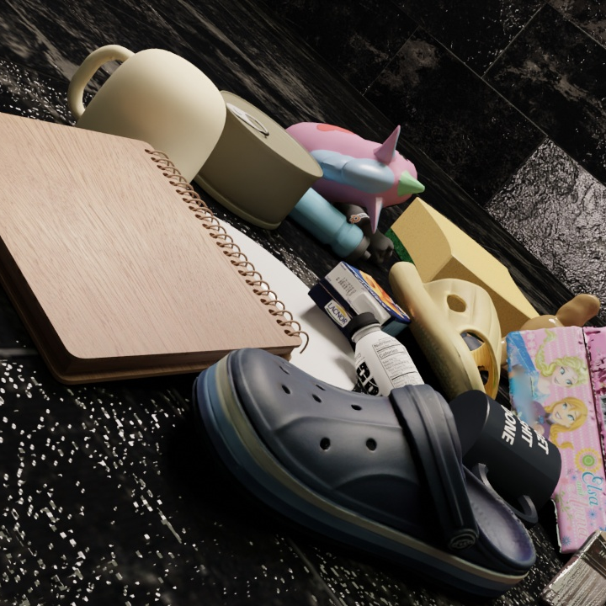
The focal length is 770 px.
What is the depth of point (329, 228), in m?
0.846
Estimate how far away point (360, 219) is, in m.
0.961
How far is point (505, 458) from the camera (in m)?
0.533
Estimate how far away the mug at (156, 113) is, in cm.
61.2
